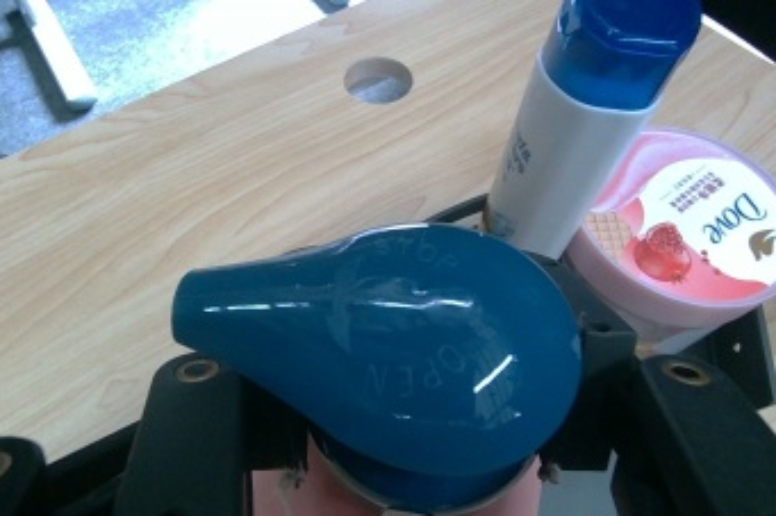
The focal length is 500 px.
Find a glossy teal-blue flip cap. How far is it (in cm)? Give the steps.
Pixel: (401, 326)
Edges: (199, 351), (579, 351)
Size in the image = 579 - 199 = 380 px
Actual size ~ 5.8 cm
Distance from the camera = focal length * actual size / size in the image = 500 * 5.8 / 380 = 7.6 cm
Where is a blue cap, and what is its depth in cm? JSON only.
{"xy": [620, 39], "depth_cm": 12.2}
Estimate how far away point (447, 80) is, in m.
0.36
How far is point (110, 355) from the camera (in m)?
0.26
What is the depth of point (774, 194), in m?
0.22
